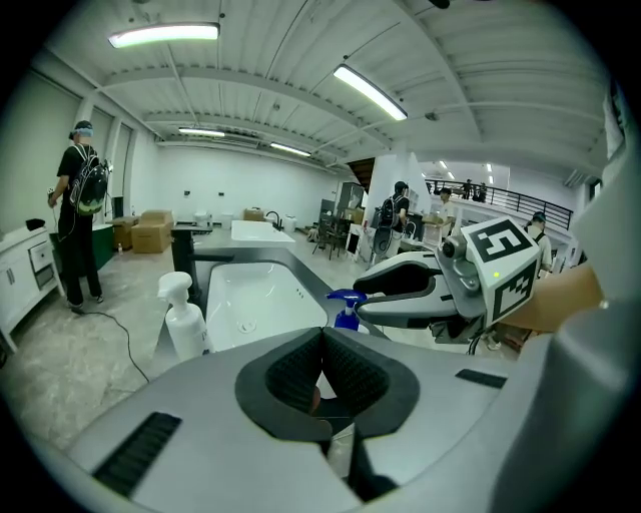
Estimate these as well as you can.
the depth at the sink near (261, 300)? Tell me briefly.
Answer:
The sink near (261, 300) sits about 55.7 centimeters away.
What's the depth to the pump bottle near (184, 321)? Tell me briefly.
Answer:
13.7 centimeters, roughly.
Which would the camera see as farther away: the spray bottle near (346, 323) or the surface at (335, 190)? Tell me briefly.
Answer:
Farther: the surface at (335, 190)
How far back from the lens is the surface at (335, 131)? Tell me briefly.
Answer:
318.4 centimeters, roughly.
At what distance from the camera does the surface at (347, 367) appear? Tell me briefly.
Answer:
Close to 7.6 centimeters.
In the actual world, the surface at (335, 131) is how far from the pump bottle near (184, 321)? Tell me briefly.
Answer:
Roughly 443.3 centimeters.
